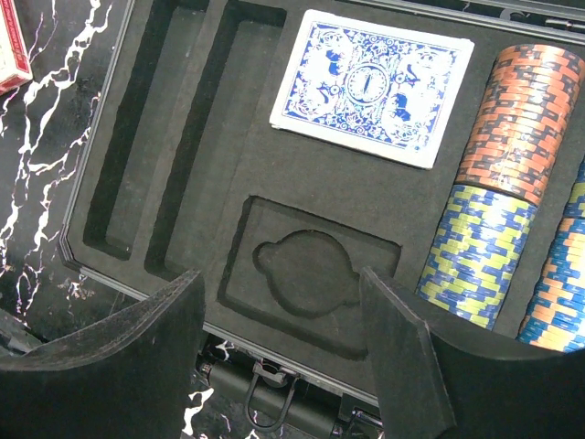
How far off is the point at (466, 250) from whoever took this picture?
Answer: 0.184 m
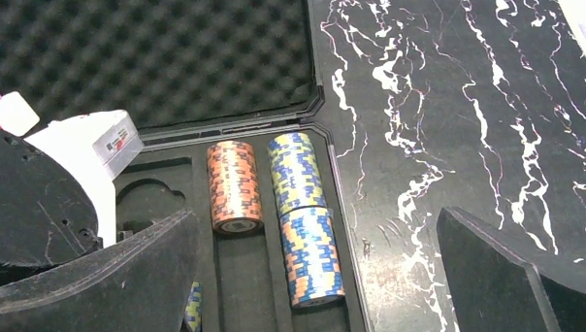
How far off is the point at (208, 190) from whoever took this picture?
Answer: 0.352 m
